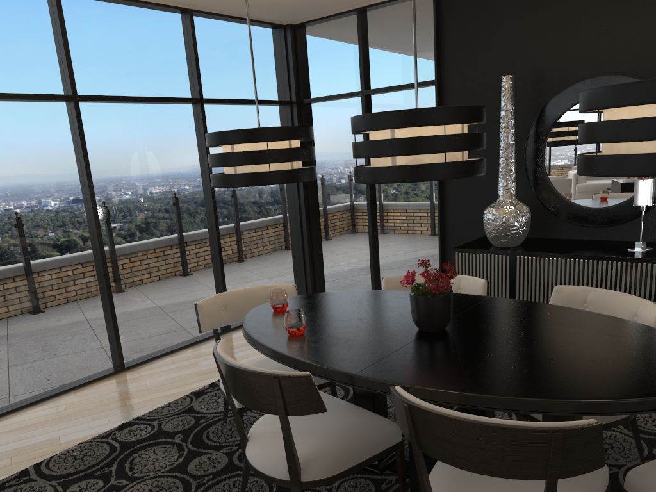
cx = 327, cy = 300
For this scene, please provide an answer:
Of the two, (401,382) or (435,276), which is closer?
(401,382)

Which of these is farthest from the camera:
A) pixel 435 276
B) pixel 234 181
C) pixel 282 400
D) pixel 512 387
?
pixel 234 181

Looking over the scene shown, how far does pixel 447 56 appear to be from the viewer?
4.59 meters

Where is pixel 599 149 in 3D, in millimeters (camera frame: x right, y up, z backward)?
(1947, 1081, -4058)

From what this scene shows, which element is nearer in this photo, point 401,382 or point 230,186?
point 401,382

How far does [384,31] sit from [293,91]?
42.0 inches

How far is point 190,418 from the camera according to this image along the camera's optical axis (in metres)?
3.51

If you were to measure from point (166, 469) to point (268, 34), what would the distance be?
162 inches

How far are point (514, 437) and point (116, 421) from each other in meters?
2.77

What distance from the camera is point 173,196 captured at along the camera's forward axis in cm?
467

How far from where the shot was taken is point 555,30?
4.06 metres

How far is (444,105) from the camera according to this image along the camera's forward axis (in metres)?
4.71

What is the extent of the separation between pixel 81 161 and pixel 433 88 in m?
2.84

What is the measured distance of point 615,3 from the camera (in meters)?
3.80

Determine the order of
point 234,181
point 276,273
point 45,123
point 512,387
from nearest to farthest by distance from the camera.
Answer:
point 512,387 → point 234,181 → point 45,123 → point 276,273

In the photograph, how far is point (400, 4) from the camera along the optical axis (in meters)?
4.72

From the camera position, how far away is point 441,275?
2351 millimetres

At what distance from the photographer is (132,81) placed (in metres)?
4.28

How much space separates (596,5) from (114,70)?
3.43 metres

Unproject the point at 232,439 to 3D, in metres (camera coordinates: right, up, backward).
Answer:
(-0.54, -0.79, -3.20)

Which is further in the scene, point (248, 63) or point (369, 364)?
point (248, 63)

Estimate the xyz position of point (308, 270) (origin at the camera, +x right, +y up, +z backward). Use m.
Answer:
(-0.20, 0.31, -5.93)

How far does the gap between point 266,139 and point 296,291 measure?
3.47ft
